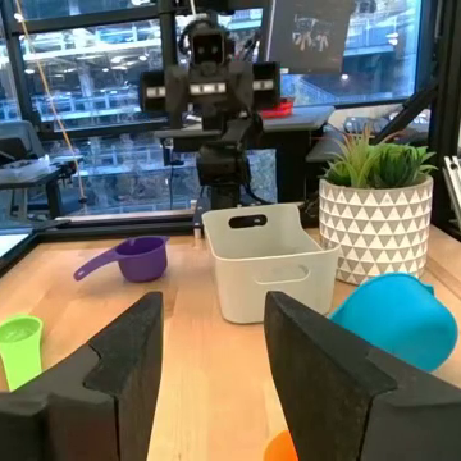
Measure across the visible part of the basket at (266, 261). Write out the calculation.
Actual size ~ 13.1 cm
Edges: (214, 269), (339, 250)
Size in pixels = sqrt((339 - 214)**2 + (269 - 250)**2) = 126 px
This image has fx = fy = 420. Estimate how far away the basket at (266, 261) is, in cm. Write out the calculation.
Distance from the camera = focal length * actual size / size in pixels = 420 * 13.1 / 126 = 43.7 cm
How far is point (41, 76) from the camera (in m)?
3.241
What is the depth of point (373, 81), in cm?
311.6
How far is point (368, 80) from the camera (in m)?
3.115
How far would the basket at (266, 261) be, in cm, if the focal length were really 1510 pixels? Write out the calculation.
Distance from the camera = focal length * actual size / size in pixels = 1510 * 13.1 / 126 = 157.0 cm
